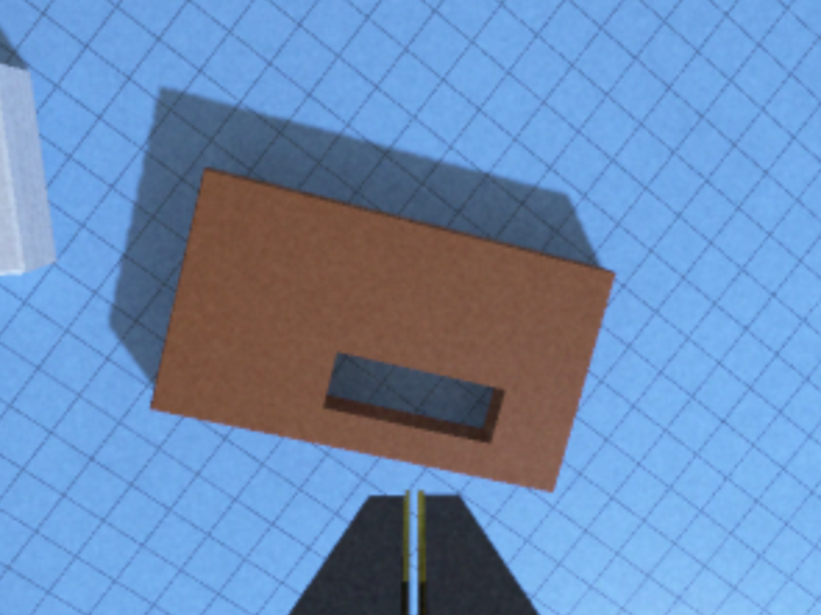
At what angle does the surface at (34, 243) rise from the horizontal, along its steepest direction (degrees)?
approx. 89 deg
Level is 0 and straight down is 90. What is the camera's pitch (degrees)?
approx. 79 deg
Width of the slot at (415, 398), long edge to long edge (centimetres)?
approx. 1.5 cm
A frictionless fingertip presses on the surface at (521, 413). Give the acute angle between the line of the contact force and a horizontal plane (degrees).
approx. 90 deg
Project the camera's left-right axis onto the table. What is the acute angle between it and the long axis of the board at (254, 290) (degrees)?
approx. 14 deg
